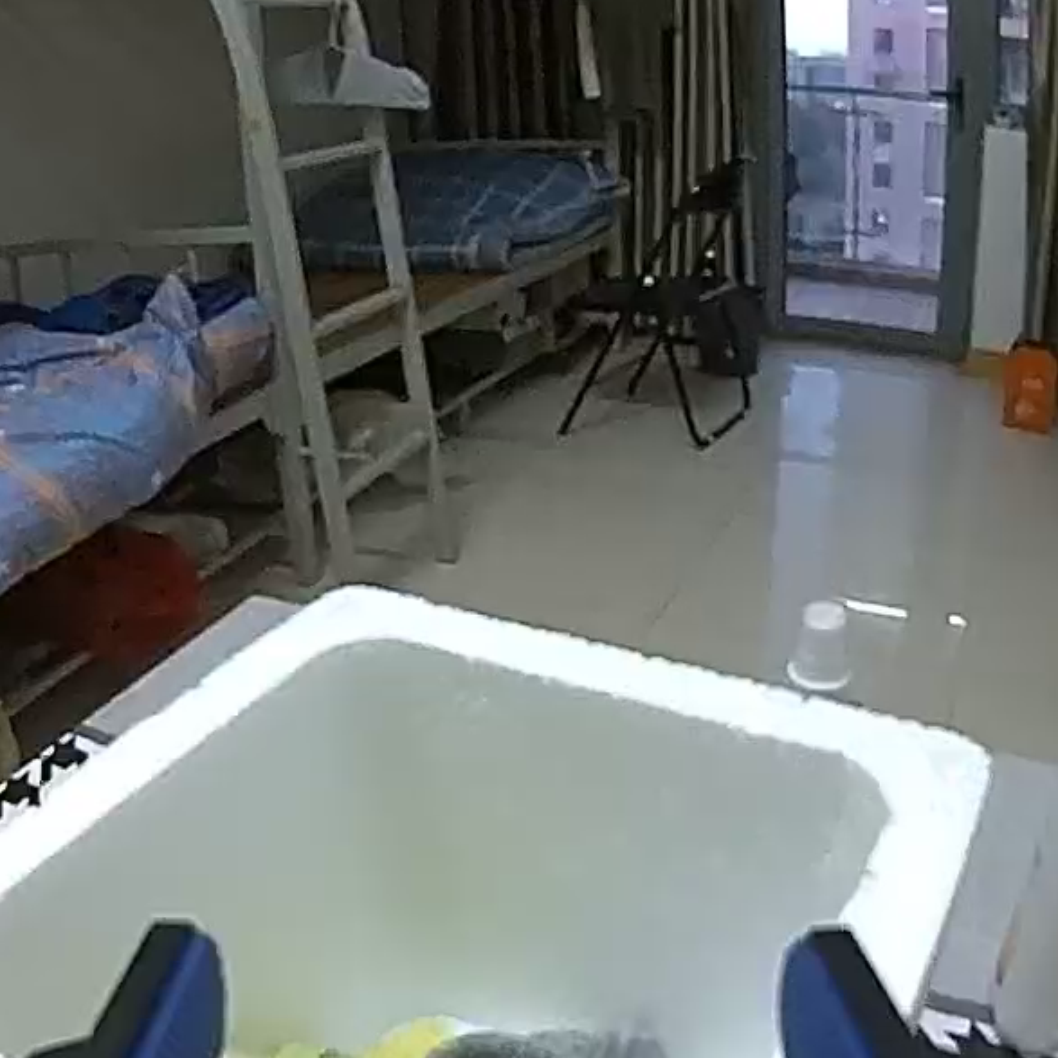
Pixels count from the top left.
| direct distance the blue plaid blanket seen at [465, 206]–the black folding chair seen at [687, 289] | 0.76 m |
